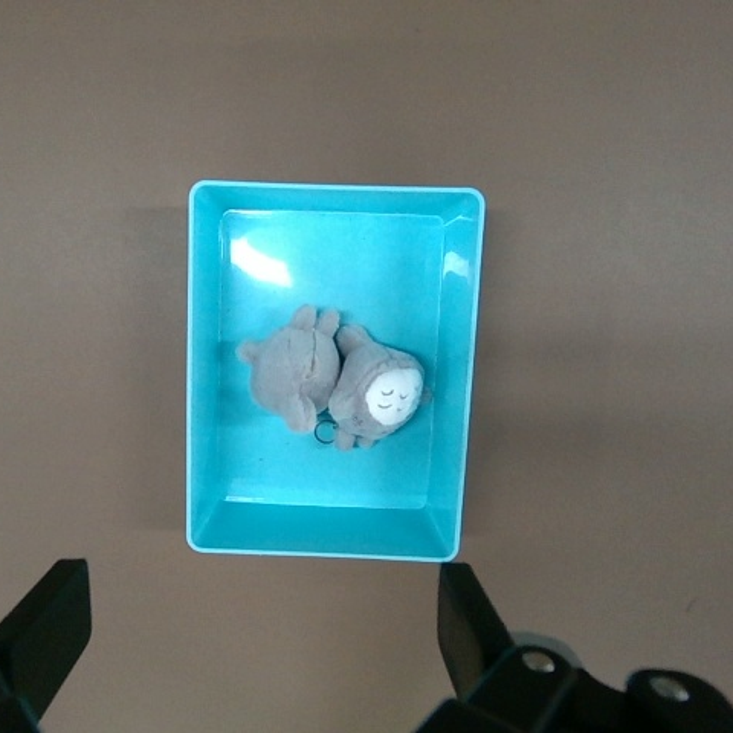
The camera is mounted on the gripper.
**Question:** Homework: in the wrist camera image, how far above or below the gripper axis is the grey plush toy located at (x=298, y=362)?
**Answer:** up 3.9 cm

**Question:** how much further forward from the fingertips to the grey plush toy located at (x=298, y=362)
**Answer:** around 37.1 cm

**Question:** How far is the grey plush toy located at (x=298, y=362) displaced sideways from the gripper fingers?
**Answer:** right 0.7 cm

